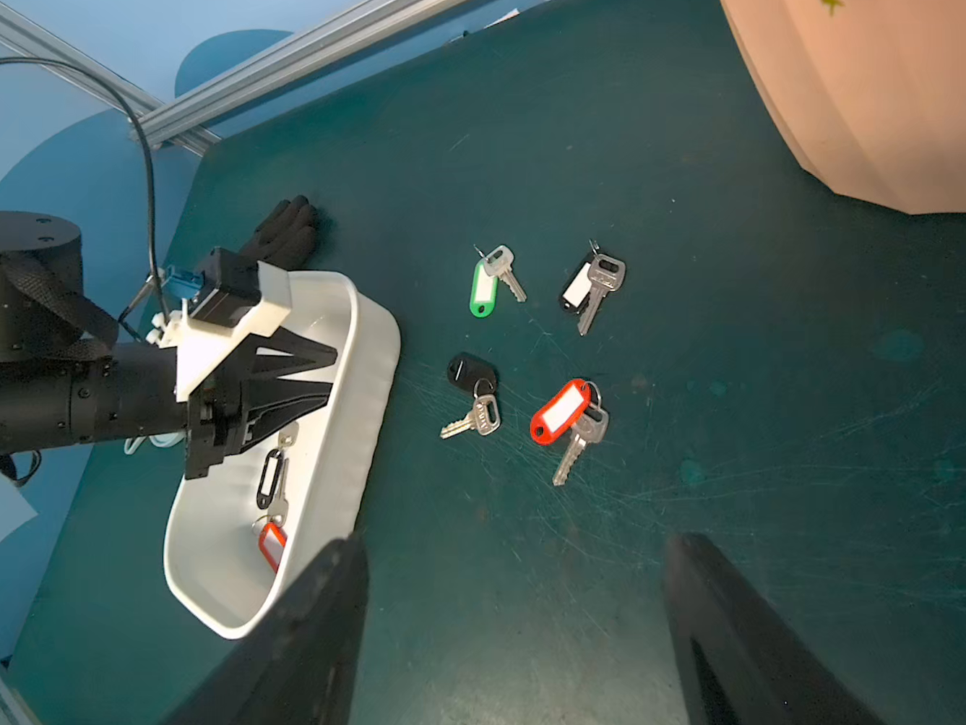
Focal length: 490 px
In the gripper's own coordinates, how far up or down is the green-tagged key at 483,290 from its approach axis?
Down: 8.0 cm.
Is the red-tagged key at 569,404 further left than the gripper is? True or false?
False.
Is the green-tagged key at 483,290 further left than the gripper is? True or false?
True.
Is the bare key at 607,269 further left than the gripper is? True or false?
False.
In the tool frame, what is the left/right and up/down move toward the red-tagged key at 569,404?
Right: 3.7 cm, down: 11.0 cm.
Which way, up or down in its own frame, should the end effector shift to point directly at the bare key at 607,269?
Down.
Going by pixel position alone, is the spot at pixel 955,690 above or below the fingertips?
Below.
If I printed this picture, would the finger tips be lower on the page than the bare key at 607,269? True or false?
True.
